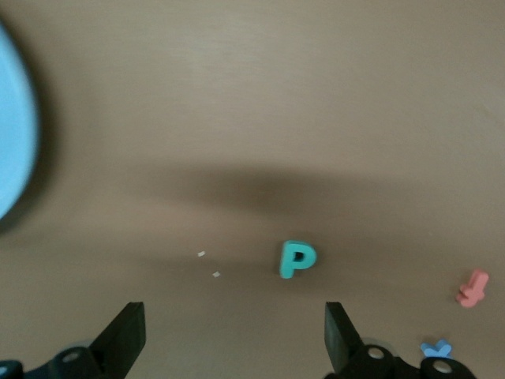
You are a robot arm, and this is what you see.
wrist cam up-down from the gripper axis to the blue plate @ [18, 108]	Up: 11.5 centimetres
distance camera to the blue plate @ [18, 108]	20.5 centimetres
